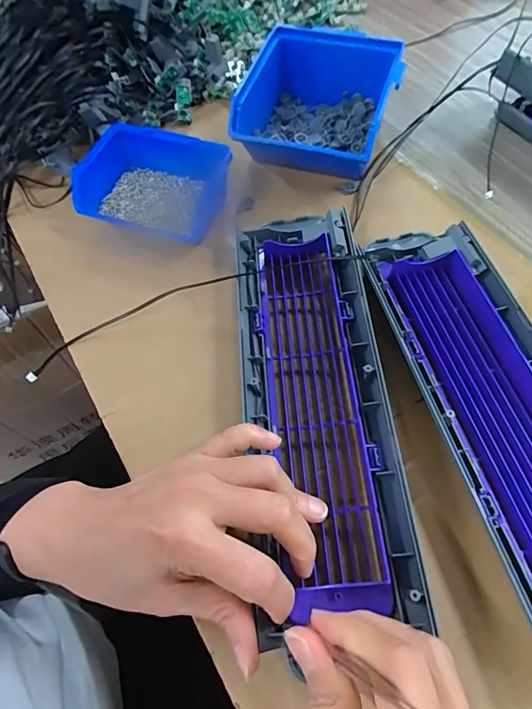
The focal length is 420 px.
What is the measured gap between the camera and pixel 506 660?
20.1 centimetres

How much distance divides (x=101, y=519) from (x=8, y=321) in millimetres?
492

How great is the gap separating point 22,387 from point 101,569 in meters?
0.584

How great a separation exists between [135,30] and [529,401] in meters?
0.471

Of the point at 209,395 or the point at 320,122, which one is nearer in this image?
the point at 209,395

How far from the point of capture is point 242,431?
9.02 inches

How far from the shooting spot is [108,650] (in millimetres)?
357

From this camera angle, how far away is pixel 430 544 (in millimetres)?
233

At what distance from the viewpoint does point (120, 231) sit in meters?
0.348

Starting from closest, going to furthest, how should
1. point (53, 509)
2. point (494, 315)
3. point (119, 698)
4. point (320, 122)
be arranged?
point (53, 509)
point (494, 315)
point (119, 698)
point (320, 122)

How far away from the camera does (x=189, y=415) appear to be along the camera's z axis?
279 mm

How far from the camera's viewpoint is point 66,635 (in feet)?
1.083

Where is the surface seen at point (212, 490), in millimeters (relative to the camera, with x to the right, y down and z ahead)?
(-25, 64, 197)

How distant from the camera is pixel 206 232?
0.341m

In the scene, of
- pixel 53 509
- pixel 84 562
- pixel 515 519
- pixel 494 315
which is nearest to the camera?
pixel 84 562

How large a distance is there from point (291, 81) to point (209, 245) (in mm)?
189

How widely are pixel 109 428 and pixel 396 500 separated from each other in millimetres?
178

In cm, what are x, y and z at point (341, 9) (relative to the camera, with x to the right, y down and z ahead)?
(9.2, -41.8, 51.0)

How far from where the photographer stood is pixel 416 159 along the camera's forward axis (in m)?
0.391

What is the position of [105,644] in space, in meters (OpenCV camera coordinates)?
(-0.136, 0.246, 0.358)

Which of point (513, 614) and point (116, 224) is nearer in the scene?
point (513, 614)

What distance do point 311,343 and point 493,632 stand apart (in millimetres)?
187

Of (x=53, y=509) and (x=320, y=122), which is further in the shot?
(x=320, y=122)
